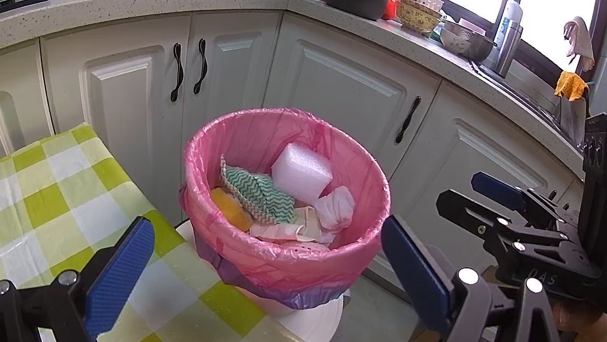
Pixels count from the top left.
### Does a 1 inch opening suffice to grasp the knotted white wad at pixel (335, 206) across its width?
No.

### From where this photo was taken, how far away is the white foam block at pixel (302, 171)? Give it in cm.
Around 35.3 centimeters.

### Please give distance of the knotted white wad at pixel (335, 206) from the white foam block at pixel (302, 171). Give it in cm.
Around 6.9 centimeters.

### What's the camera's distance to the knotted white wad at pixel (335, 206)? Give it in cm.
Around 36.0 centimeters.

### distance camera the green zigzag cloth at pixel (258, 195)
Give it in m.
Around 0.358 meters.

